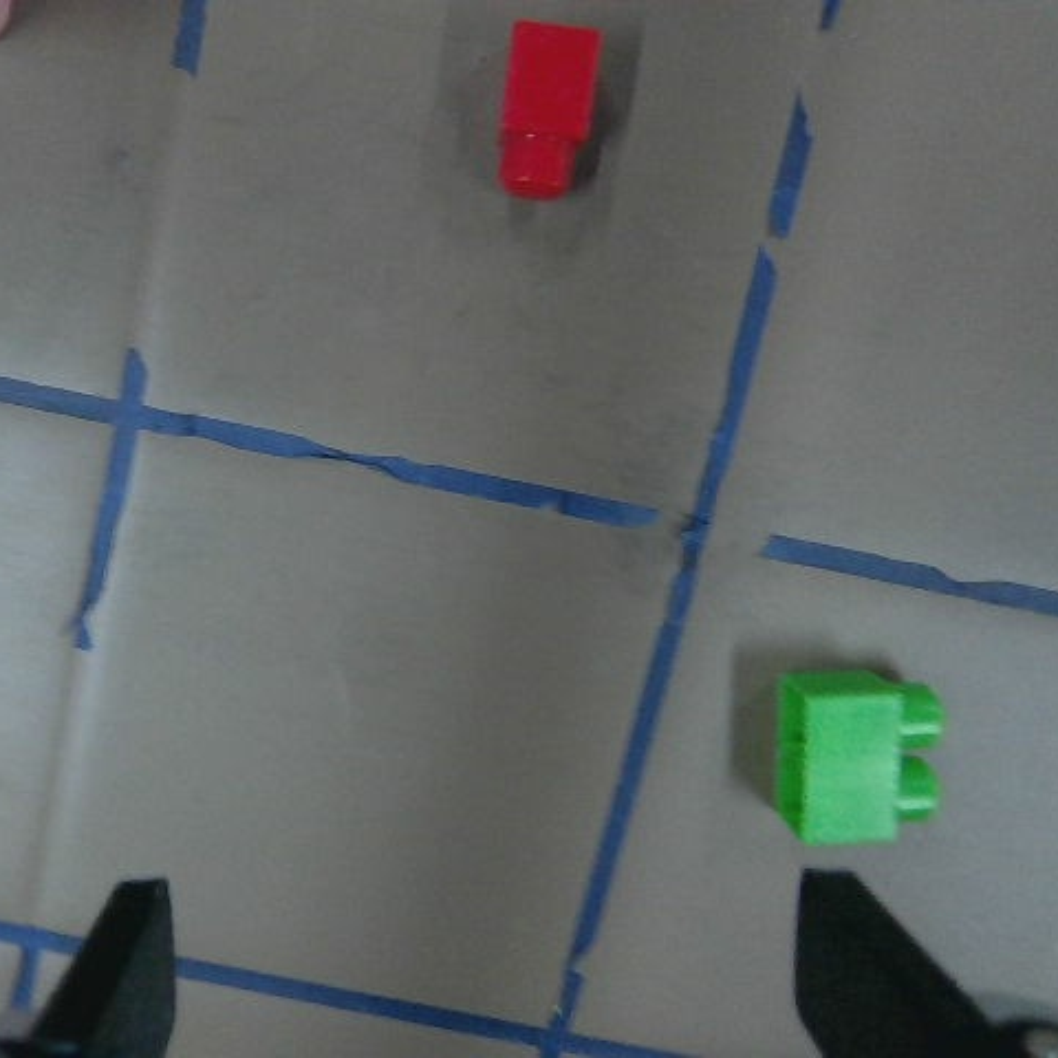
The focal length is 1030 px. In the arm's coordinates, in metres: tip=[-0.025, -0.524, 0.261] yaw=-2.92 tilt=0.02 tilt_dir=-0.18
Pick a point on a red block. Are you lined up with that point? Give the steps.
Red block: at (547, 111)
Going straight down, the gripper lands at: (447, 600)
Offset right in the picture: about 0.039 m
Offset up in the picture: about 0.184 m
Picture right, in the arm's axes = (cos(yaw), sin(yaw)) = (cos(-2.92), sin(-2.92)) = (-0.976, -0.220)
Picture up, in the arm's axes = (-sin(yaw), cos(yaw)) = (0.220, -0.976)
Move = offset right * picture right + offset up * picture up = 0.039 * (-0.976, -0.220) + 0.184 * (0.220, -0.976) = (0.002, -0.188) m
New position = tip + move = (-0.025, -0.524) + (0.002, -0.188) = (-0.023, -0.712) m
Length of the move = sqrt(0.002^2 + (-0.188)^2) = 0.188 m
Lined up (within 0.02 m)? 0.188 >= 0.02, so no
